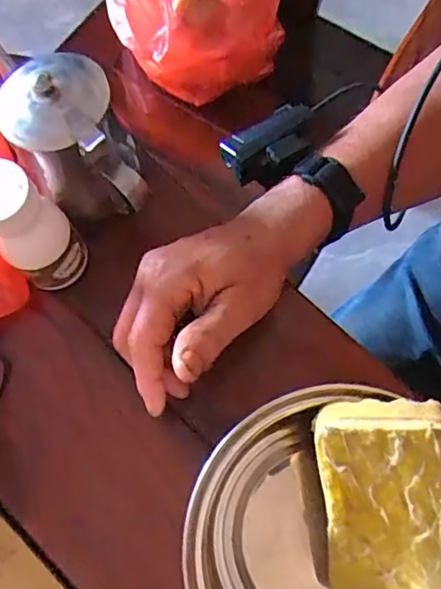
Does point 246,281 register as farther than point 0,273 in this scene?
No

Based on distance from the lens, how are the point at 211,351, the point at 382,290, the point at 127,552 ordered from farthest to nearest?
the point at 382,290 > the point at 127,552 > the point at 211,351

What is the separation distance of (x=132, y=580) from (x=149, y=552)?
20 millimetres

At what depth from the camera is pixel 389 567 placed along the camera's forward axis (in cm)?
29.5

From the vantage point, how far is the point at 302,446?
360 mm

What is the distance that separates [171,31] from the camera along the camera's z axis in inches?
25.40

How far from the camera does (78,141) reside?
0.341 metres

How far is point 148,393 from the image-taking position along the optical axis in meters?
0.346

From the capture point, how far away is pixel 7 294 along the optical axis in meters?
0.404

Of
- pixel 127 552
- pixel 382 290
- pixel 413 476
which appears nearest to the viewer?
pixel 413 476

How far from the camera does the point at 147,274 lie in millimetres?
348

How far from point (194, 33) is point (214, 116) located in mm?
138

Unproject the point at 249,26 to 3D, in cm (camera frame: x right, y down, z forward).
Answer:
(3.4, -31.2, 66.8)

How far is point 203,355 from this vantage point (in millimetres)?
316

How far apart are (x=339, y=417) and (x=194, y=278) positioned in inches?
4.61

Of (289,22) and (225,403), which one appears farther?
(289,22)

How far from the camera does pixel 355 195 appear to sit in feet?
1.287

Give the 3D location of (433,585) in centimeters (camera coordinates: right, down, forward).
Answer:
(11.0, 15.0, 28.6)

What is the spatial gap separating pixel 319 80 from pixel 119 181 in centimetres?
47.7

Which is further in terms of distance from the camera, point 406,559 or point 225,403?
point 225,403

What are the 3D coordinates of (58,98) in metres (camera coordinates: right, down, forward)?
(-0.098, -0.118, 0.346)

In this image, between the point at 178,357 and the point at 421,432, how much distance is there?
0.130 metres

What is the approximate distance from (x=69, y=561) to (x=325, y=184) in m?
0.302
